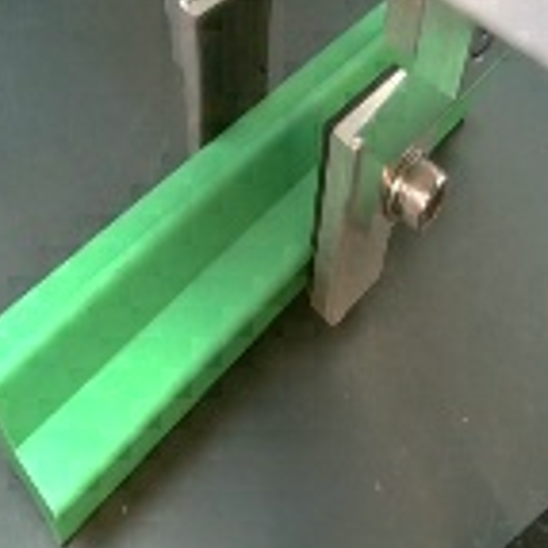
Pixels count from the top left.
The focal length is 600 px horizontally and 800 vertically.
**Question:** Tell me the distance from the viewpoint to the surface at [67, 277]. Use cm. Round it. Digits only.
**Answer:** 12

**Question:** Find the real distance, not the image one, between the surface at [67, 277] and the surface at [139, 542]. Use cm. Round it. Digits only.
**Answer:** 4

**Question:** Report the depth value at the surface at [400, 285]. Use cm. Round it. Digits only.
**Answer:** 16

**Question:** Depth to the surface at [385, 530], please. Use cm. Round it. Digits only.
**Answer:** 12

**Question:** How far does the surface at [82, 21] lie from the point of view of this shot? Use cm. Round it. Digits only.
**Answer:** 20

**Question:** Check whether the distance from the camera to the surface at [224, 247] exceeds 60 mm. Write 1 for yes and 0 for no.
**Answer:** 1

